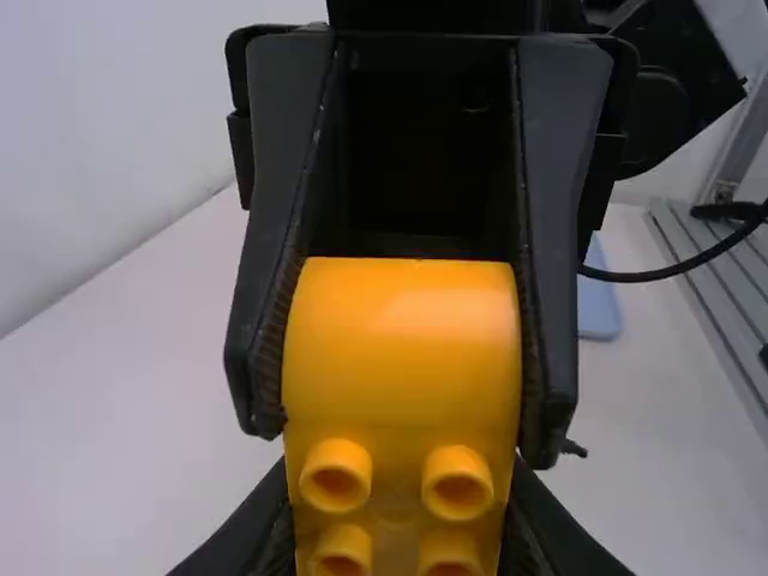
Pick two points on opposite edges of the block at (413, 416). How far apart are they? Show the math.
True span ≈ 3.2 cm
Endpoints: (287, 416), (519, 416)
Span in the image = 519 - 287 = 232 px
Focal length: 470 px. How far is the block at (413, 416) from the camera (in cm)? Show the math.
Distance = focal length · true span / span in the image = 470 · 3.2 / 232 = 6.5 cm
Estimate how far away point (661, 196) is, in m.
0.802
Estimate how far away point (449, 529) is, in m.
0.071
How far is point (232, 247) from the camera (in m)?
0.592
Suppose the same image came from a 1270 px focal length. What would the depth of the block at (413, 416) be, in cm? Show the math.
Distance = focal length · true span / span in the image = 1270 · 3.2 / 232 = 17.5 cm
